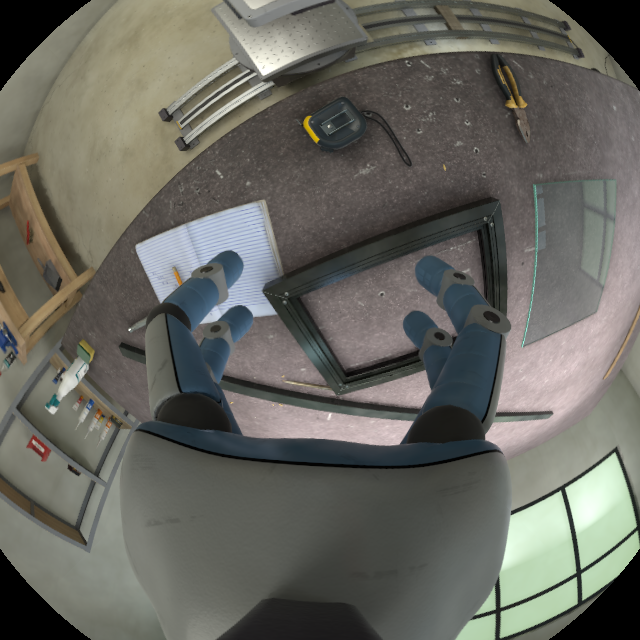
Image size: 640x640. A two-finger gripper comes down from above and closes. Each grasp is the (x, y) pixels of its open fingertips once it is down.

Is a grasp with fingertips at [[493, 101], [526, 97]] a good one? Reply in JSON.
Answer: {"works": true}

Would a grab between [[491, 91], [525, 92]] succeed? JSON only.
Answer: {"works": true}

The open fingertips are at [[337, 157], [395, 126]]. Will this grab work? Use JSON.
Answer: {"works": false, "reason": "slips"}

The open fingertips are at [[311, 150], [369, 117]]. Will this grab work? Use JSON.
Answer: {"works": true}

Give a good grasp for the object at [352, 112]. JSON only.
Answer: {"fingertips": [[307, 146], [365, 111]]}

